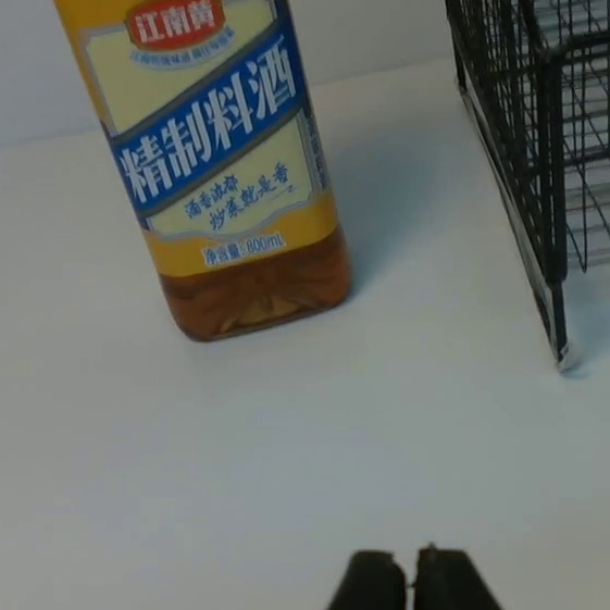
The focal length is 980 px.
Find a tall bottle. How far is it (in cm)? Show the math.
Pixel: (221, 149)
Edges: (114, 161), (313, 116)
Span in the image = √((313 - 114)² + (161 - 116)²) = 204 px
Real span ≈ 7.3 cm
Distance from the camera = focal length × real span / span in the image = 980 × 7.3 / 204 = 35.1 cm
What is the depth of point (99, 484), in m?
0.350
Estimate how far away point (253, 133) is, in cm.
35.2
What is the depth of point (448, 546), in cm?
30.9
